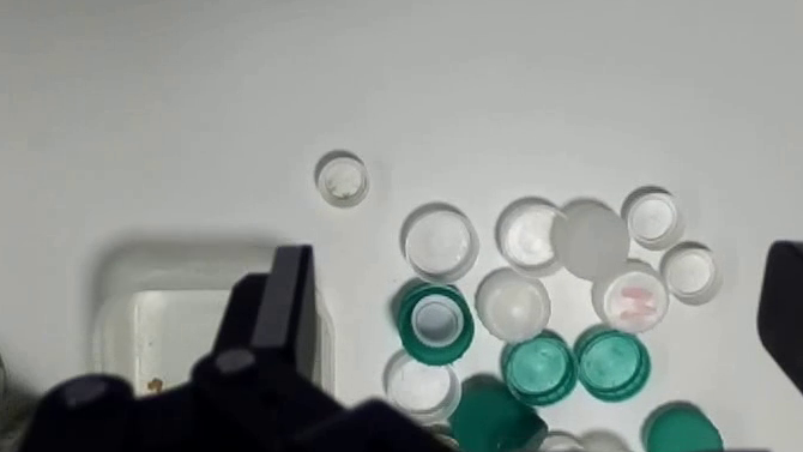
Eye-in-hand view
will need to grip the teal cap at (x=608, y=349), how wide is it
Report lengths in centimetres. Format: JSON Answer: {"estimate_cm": 3.9}
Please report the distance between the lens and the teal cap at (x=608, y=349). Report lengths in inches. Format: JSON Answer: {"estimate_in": 18.6}
